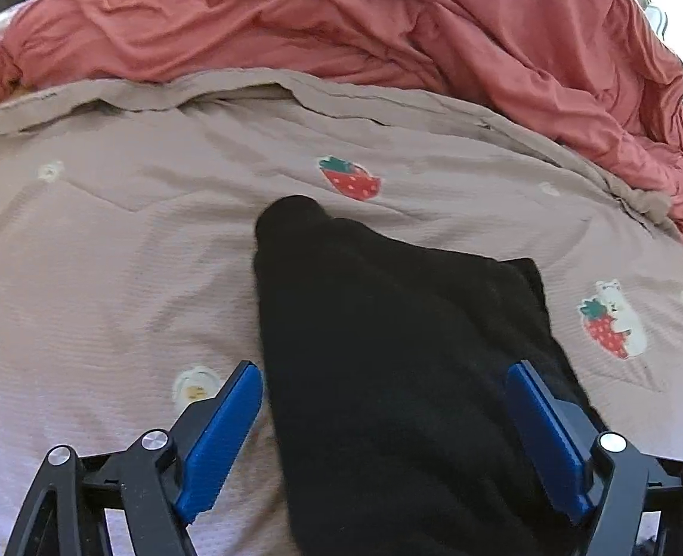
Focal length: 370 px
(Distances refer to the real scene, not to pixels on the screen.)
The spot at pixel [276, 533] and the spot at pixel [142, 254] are 8.0 in apart.
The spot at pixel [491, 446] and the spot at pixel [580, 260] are 11.0 in apart.
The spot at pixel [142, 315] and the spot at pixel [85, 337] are 1.8 in apart.
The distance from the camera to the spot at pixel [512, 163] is 15.9 in.
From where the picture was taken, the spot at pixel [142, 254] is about 9.6 in away.
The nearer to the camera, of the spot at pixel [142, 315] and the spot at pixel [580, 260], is the spot at pixel [142, 315].
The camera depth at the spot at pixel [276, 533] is 6.0 in.
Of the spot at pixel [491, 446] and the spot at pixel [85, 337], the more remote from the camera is the spot at pixel [85, 337].
